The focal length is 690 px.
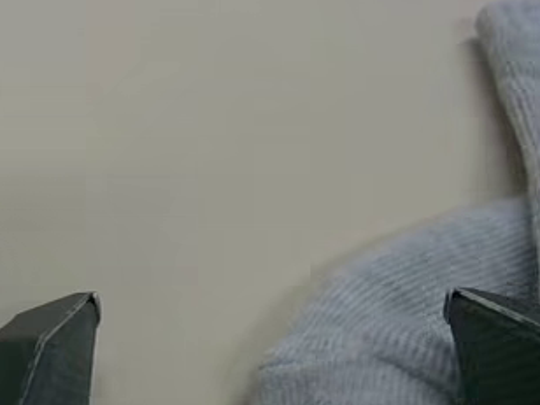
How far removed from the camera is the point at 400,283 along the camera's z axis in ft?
0.341

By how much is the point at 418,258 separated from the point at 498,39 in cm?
6.5

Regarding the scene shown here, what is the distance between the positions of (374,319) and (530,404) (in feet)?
0.090

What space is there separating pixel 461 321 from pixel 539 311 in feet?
0.036

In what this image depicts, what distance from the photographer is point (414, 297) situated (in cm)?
10.3

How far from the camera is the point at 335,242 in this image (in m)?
0.121

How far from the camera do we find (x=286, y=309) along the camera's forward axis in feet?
0.373

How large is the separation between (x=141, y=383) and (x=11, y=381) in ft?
0.133

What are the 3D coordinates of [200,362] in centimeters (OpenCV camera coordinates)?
(-1.1, 2.5, 10.7)

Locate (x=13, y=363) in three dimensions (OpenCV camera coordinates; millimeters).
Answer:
(-26, 16, 66)

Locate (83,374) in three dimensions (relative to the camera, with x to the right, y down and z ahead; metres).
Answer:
(-0.023, 0.021, 0.080)

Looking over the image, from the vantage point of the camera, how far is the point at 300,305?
0.114 m

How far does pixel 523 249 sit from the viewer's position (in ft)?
0.392

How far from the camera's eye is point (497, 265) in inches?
4.61

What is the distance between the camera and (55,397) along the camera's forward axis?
0.070 meters

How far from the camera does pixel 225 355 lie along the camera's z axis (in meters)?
0.108
